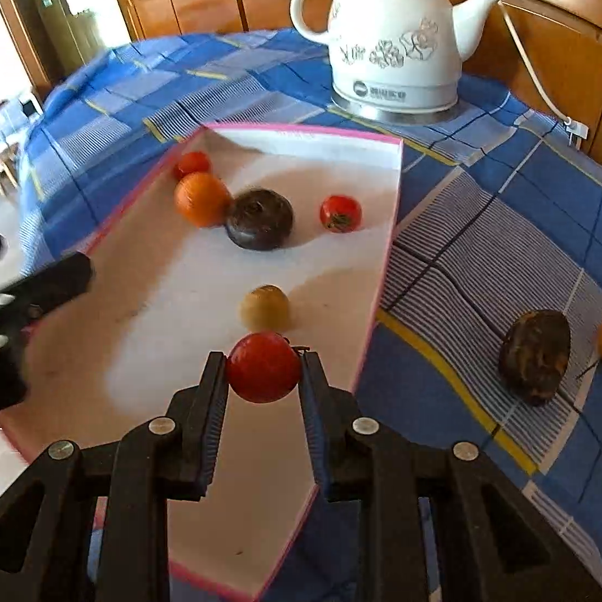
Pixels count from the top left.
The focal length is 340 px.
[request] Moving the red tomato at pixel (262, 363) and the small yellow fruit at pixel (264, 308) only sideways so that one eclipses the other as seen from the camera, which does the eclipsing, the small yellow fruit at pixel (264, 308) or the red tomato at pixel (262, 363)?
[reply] the red tomato
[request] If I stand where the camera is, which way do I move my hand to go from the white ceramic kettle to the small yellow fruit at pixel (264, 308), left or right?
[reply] left
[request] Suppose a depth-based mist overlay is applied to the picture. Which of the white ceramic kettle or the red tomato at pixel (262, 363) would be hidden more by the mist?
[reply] the white ceramic kettle
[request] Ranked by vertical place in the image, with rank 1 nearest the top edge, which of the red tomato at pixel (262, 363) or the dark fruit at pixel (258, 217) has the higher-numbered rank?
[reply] the red tomato
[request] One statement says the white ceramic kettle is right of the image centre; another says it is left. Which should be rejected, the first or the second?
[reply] the second
